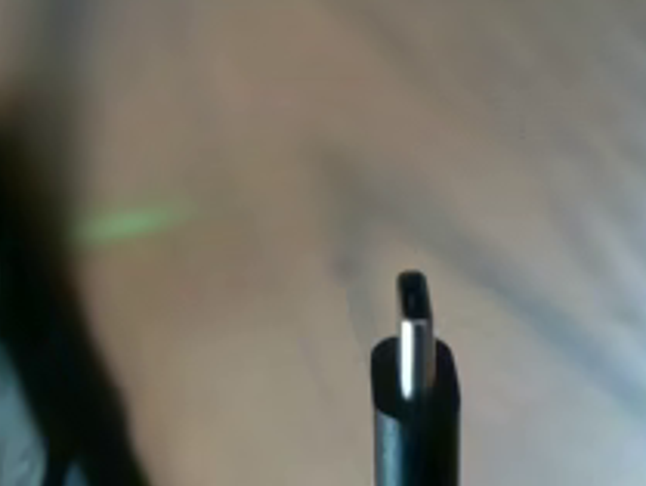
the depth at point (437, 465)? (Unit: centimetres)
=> Roughly 8.5 centimetres.
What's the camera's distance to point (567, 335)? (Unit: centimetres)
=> Around 17.7 centimetres.
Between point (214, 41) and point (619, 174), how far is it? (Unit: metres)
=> Looks like 0.140 metres.
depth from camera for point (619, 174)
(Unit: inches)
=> The depth is 6.4 inches.
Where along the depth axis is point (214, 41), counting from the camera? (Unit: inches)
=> That's 10.7 inches.
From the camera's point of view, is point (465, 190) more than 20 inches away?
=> no
